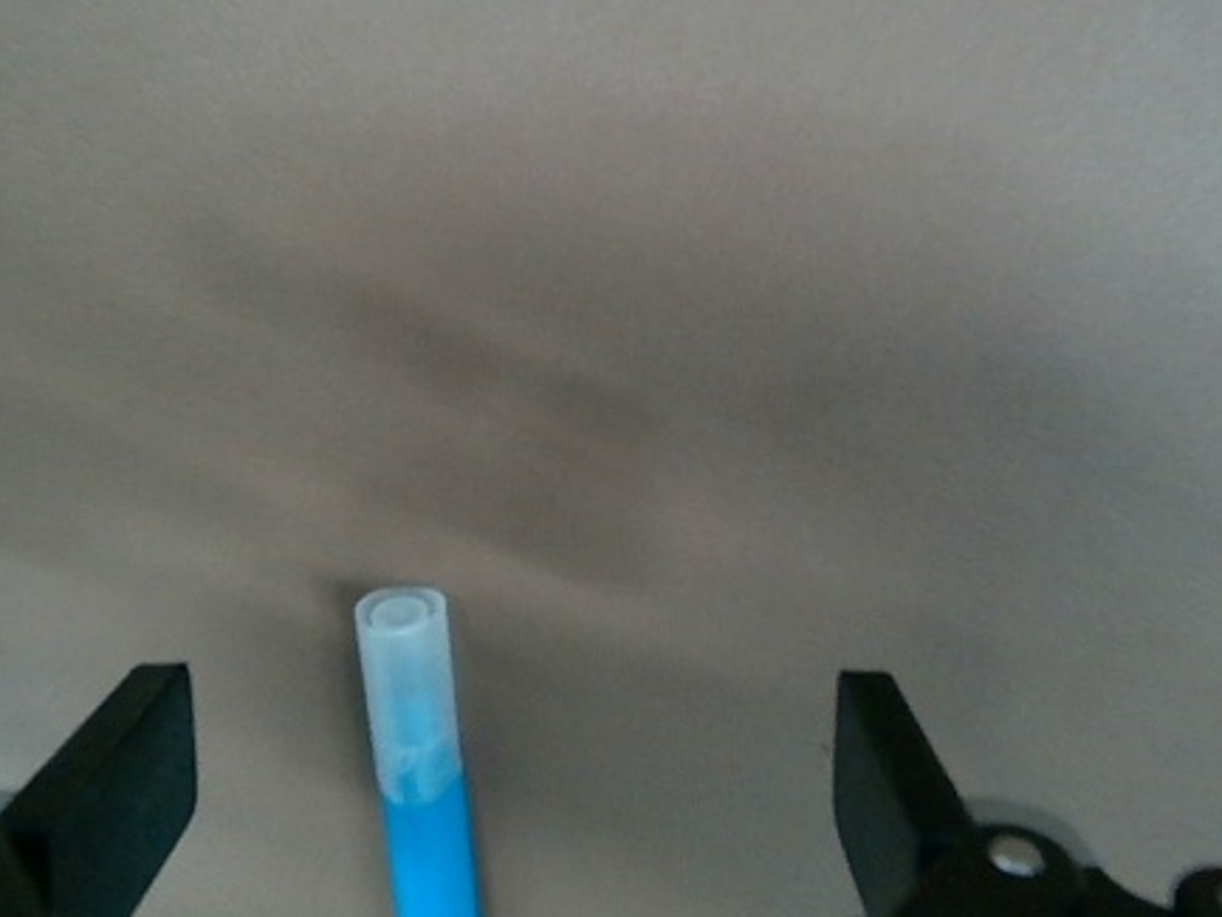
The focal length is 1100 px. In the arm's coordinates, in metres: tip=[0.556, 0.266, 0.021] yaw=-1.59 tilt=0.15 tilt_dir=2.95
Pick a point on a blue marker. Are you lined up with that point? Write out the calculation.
Blue marker: pixel (421, 763)
Spot straight below the gripper: (540, 596)
Gap right in the image ~ -0.021 m
Gap up in the image ~ -0.028 m
Image right, in the arm's axes = (cos(yaw), sin(yaw)) = (cos(-1.59), sin(-1.59)) = (-0.019, -1.000)
Image up, in the arm's axes = (-sin(yaw), cos(yaw)) = (1.000, -0.019)
Move = gap right * image right + gap up * image up = -0.021 * (-0.019, -1.000) + (-0.028) * (1.000, -0.019) = (-0.028, 0.022) m
Goal = tip + move = (0.556, 0.266) + (-0.028, 0.022) = (0.528, 0.288) m
Length of the move = sqrt((-0.028)**2 + 0.022**2) = 0.036 m
Lined up (within 0.02 m)? 0.036 >= 0.02, so no
